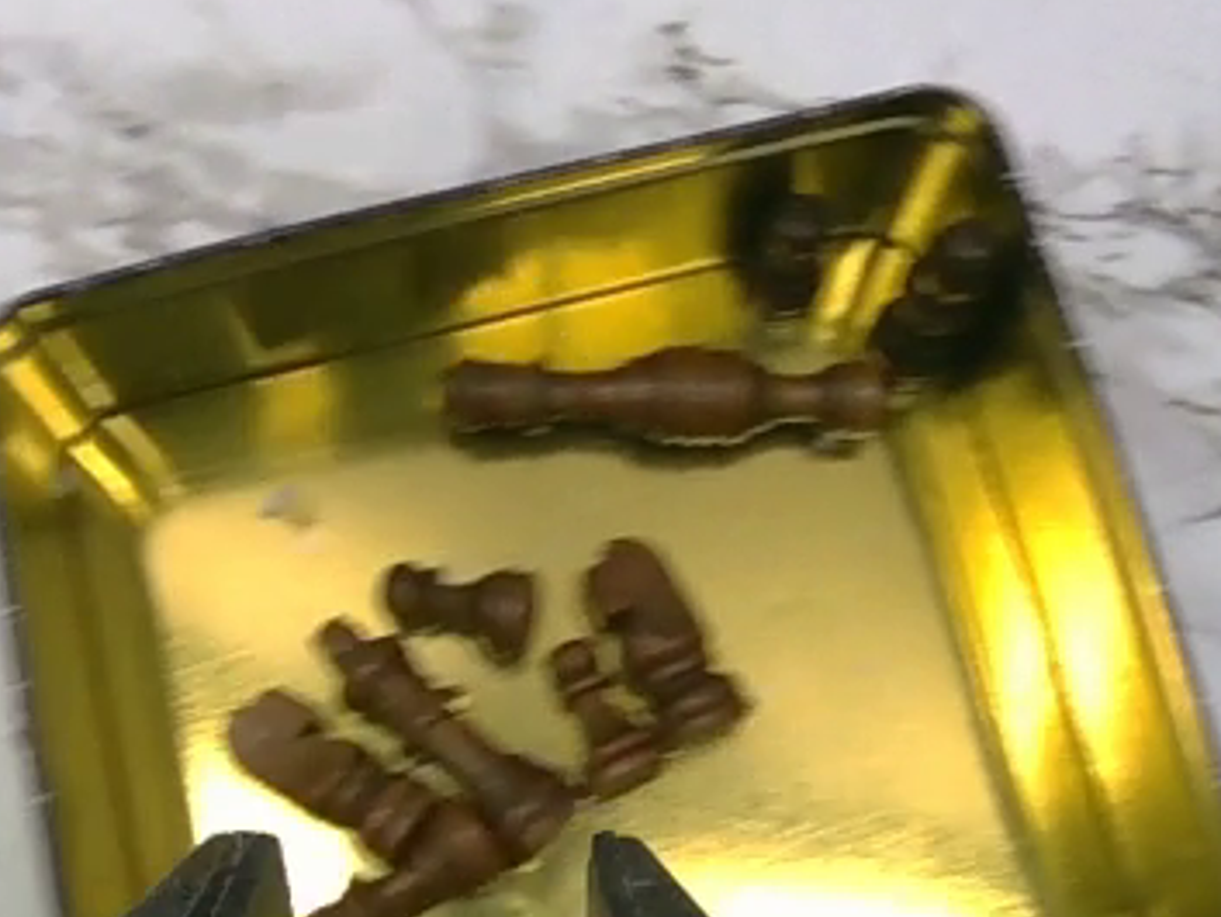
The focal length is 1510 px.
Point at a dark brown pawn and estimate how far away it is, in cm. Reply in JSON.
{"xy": [482, 610], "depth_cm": 26.7}
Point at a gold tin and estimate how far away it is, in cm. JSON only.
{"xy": [949, 835], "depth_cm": 26.5}
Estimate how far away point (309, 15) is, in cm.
30.8
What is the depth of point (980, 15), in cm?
30.2
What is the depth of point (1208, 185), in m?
0.292
